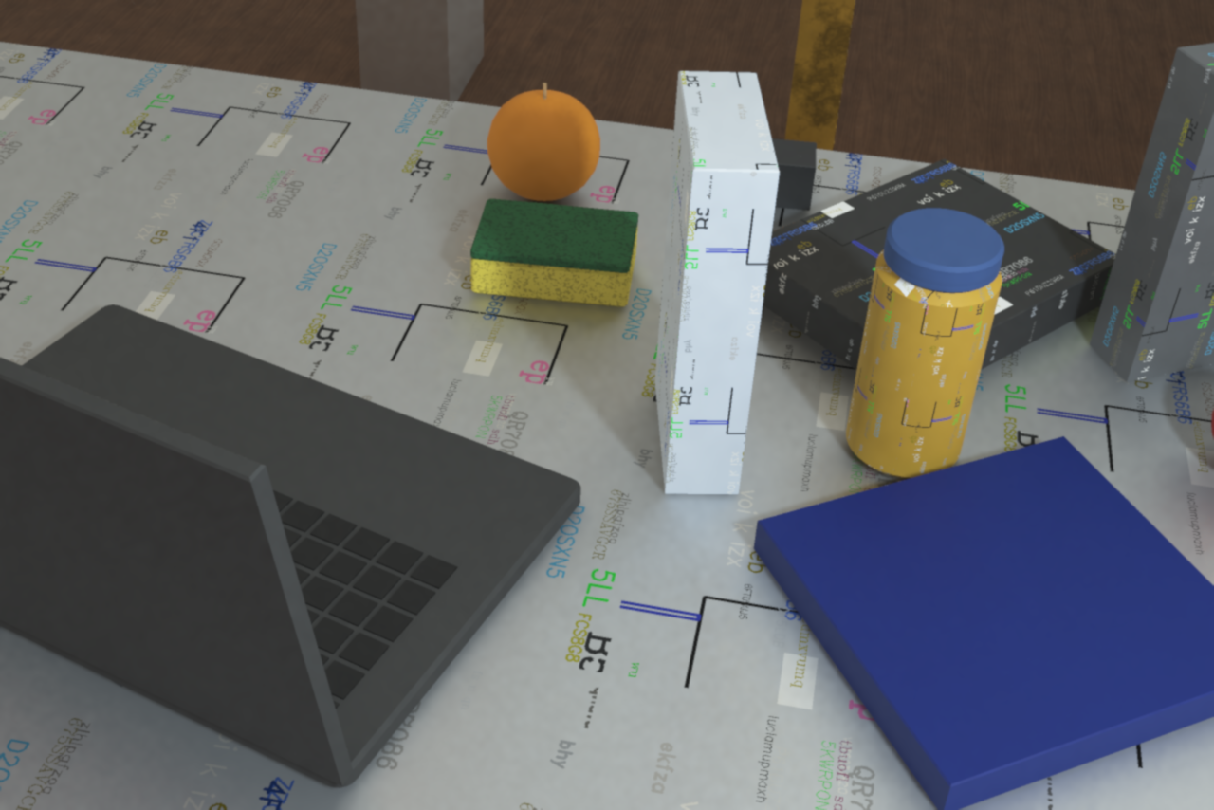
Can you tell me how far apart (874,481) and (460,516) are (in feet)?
0.716

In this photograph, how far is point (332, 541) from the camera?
2.404ft

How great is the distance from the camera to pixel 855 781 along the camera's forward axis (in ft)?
2.137

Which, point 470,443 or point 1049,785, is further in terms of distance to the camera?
point 470,443

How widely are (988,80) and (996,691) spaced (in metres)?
2.642

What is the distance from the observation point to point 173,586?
1.885 ft

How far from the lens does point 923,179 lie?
98.7 cm

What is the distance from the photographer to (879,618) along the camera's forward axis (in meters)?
0.697

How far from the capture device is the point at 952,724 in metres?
0.651

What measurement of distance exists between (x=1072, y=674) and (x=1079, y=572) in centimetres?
6.7

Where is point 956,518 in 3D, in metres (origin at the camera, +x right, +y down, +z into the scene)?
(0.171, 0.056, 0.752)

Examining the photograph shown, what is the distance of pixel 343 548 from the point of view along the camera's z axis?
28.74 inches

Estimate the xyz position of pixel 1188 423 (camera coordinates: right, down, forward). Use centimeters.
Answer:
(32.3, 1.0, 85.1)

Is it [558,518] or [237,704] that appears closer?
[237,704]

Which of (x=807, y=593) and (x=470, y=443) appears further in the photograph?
(x=470, y=443)

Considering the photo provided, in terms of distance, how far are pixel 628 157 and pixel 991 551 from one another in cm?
43.4

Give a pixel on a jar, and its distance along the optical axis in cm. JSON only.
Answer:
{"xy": [924, 340], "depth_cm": 74.3}

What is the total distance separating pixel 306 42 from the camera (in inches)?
122.97

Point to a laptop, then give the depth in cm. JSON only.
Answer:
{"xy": [207, 552], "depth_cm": 54.1}
